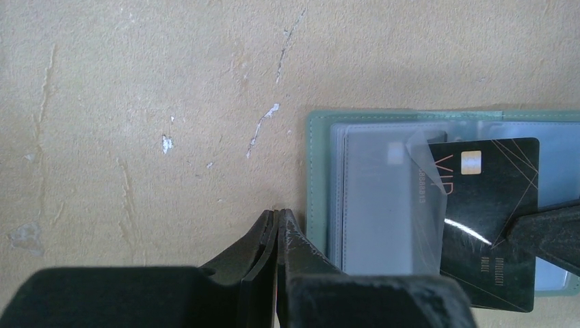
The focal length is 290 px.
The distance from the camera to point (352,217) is 14.7 centimeters.
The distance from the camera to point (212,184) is 14.8 centimeters.
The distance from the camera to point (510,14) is 14.6 centimeters.
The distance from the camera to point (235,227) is 15.3 centimeters.
